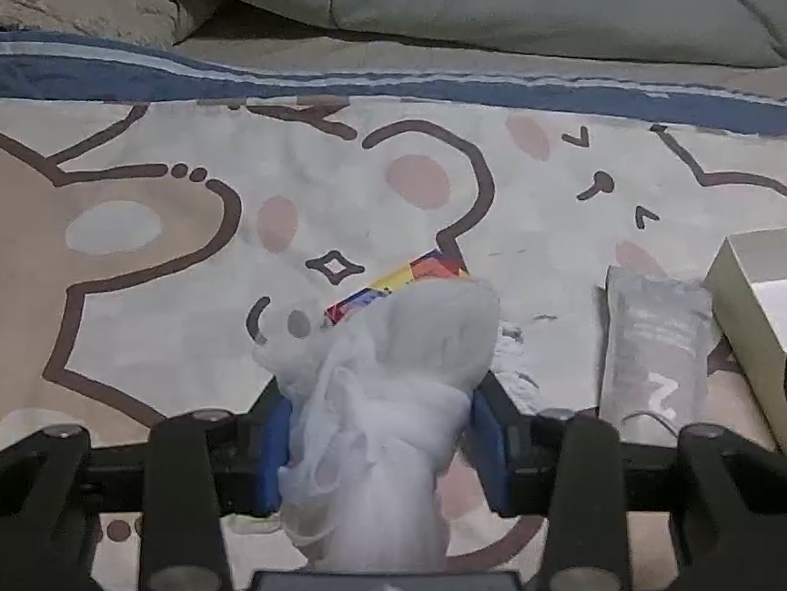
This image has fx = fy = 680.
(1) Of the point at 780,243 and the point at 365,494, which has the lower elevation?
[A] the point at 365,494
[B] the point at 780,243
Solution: [B] the point at 780,243
